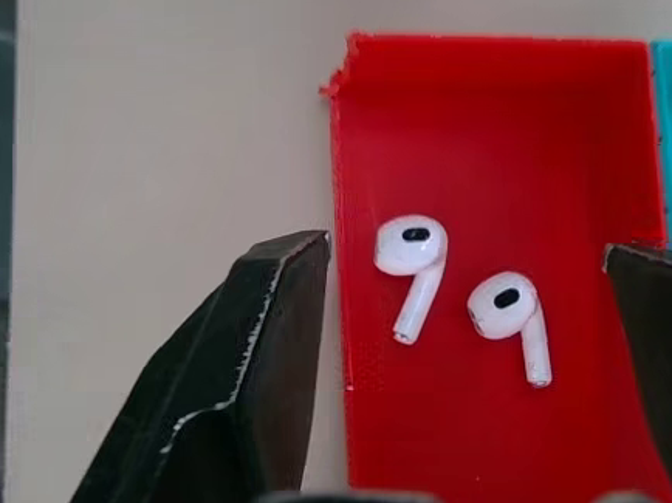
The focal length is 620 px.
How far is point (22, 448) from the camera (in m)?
0.138
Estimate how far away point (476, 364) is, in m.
0.163
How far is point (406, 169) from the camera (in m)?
0.165
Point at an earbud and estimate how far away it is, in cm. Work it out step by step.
Pixel: (411, 242)
Endpoints: (411, 215), (411, 344)
Size in the image = 344 - 215 = 129 px
Physical size ≈ 3.3 cm
Depth = focal length × physical size / size in the image = 620 × 3.3 / 129 = 15.9 cm
